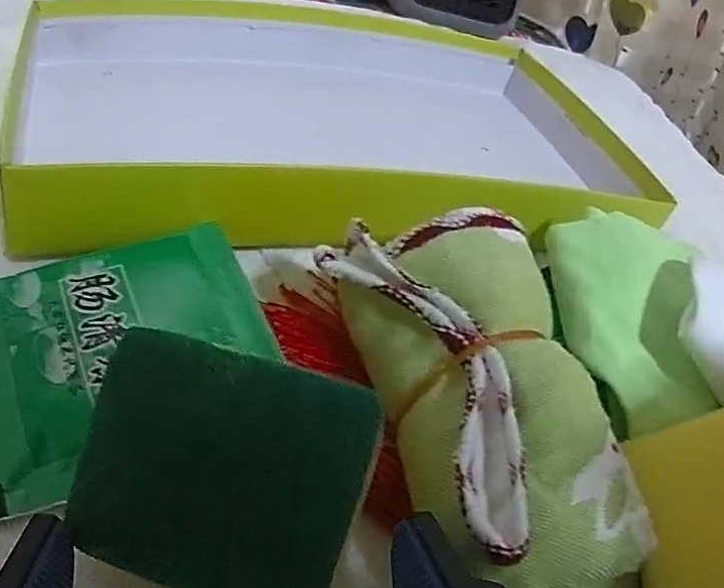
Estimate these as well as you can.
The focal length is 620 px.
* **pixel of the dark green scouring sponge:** (223, 476)
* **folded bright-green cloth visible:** 1
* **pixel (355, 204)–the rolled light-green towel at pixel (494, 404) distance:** 9.3 cm
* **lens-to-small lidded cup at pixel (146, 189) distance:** small lidded cup not visible
